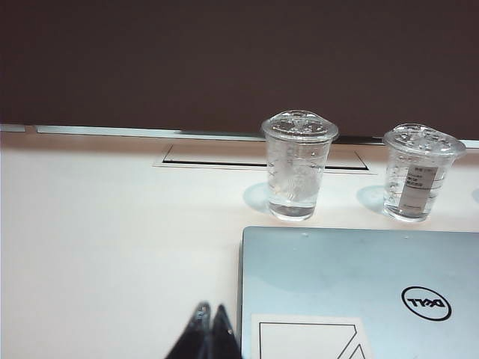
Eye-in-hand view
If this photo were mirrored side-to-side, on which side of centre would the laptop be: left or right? left
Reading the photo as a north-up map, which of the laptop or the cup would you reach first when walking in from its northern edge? the cup
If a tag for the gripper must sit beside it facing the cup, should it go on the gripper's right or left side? right
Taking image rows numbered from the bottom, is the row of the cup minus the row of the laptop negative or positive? positive
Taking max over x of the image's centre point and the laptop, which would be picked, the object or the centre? the object
